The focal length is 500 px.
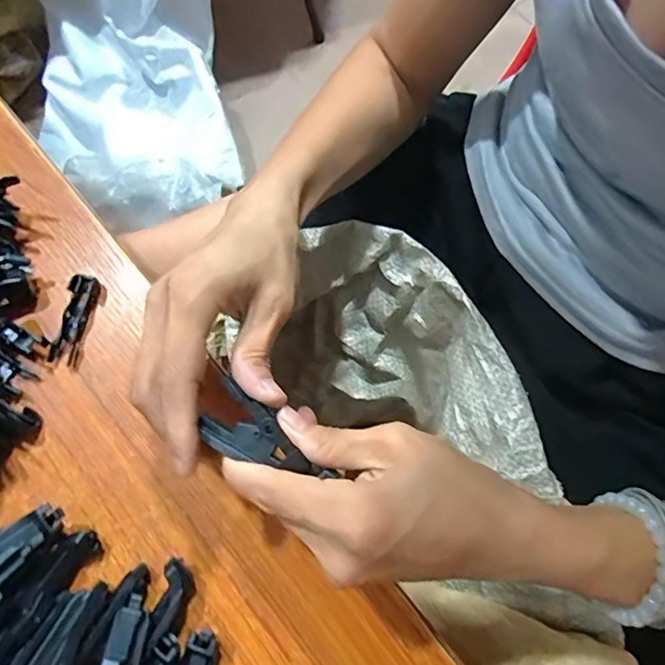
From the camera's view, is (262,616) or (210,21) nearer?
(262,616)

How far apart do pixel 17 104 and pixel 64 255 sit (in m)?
1.027

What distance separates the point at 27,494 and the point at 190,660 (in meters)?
0.124

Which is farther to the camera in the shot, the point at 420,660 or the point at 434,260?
the point at 434,260

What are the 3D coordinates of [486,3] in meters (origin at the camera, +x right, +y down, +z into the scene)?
(0.096, -0.206, 0.315)

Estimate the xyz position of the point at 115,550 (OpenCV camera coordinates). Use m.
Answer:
(-0.115, 0.115, 0.267)

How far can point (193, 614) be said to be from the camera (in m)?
0.258

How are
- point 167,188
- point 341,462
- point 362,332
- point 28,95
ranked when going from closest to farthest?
point 341,462, point 362,332, point 167,188, point 28,95

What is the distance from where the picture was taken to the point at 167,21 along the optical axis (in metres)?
0.914

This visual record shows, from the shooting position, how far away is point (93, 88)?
1015 millimetres

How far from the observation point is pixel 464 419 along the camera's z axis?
0.382 m

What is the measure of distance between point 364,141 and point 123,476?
0.251m

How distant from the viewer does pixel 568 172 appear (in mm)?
305

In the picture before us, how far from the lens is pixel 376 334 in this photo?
43.7cm

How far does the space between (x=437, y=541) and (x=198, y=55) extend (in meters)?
1.014

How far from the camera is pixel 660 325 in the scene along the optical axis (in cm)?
32.6

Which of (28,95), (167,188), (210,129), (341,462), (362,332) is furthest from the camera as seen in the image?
(28,95)

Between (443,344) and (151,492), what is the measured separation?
0.833 feet

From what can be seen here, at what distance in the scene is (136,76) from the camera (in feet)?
3.361

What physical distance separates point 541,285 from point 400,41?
0.190 m

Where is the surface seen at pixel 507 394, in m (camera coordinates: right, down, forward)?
(0.119, 0.043, 0.344)

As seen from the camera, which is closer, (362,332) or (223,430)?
(223,430)

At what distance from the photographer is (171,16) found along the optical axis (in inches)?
35.99
